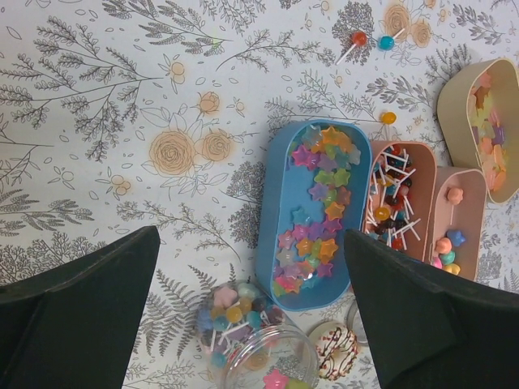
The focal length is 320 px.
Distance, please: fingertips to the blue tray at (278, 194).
14.1 centimeters
